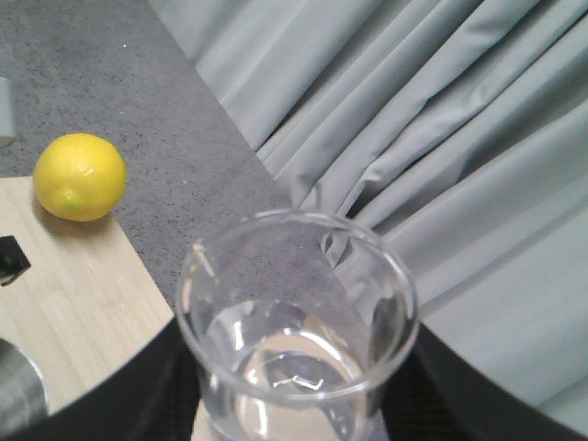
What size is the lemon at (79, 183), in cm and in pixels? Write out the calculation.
True size: about 6.9 cm
Endpoints: (79, 133), (79, 220)
Apparent size = 220 - 133 = 87 px
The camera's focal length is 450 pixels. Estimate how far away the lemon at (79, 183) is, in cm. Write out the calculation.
Distance = focal length * true size / apparent size = 450 * 6.9 / 87 = 35.7 cm
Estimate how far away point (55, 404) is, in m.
0.284
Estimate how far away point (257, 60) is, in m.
0.721
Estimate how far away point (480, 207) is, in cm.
58.0
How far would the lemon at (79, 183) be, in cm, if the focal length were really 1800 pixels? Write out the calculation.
Distance = focal length * true size / apparent size = 1800 * 6.9 / 87 = 142.8 cm
